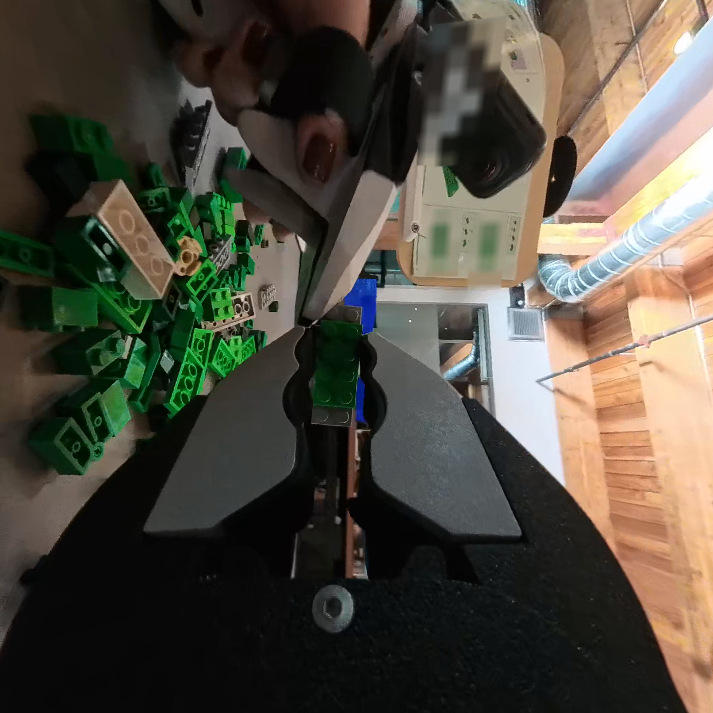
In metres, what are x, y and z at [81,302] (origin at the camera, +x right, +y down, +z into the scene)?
(-0.076, -0.015, 0.093)

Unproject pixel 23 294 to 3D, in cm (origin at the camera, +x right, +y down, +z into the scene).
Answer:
(-8.3, -1.5, 8.3)

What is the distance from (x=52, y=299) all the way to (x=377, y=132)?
0.366ft

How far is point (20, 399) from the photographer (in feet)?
0.275

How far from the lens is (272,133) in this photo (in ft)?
0.403

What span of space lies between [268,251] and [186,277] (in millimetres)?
207

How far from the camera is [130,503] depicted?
0.064 m

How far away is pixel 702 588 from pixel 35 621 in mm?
3621

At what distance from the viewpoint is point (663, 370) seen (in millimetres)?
2815

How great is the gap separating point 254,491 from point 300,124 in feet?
0.390

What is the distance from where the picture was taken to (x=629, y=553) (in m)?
3.447

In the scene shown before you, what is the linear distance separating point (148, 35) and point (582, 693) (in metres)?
0.216

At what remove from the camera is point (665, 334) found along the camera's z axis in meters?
2.484

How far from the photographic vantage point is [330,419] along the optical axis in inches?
5.44

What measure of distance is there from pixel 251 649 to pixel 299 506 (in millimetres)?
27

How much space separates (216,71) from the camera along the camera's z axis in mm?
137

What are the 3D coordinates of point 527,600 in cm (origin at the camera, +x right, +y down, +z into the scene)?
(2.5, 3.7, 5.5)

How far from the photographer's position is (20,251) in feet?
0.256
